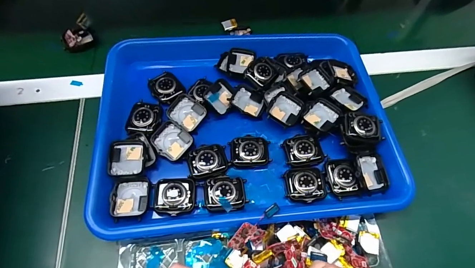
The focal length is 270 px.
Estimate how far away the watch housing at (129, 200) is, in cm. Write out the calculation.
Opposite edges: (109, 198), (148, 198)
True size ≈ 4.0 cm
Apparent size = 148 − 109 = 39 px
Depth = focal length × true size / apparent size = 270 × 4.0 / 39 = 27.7 cm
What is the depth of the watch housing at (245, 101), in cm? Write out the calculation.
Opposite edges: (233, 94), (263, 109)
True size ≈ 4.2 cm
Apparent size = √((263 − 233)² + (109 − 94)²) = 34 px
Depth = focal length × true size / apparent size = 270 × 4.2 / 34 = 33.4 cm
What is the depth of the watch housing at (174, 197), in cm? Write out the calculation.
Opposite edges: (154, 197), (195, 197)
True size ≈ 4.2 cm
Apparent size = 195 − 154 = 41 px
Depth = focal length × true size / apparent size = 270 × 4.2 / 41 = 27.7 cm
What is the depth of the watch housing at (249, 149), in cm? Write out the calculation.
Opposite edges: (230, 151), (268, 151)
True size ≈ 4.3 cm
Apparent size = 268 − 230 = 38 px
Depth = focal length × true size / apparent size = 270 × 4.3 / 38 = 30.6 cm
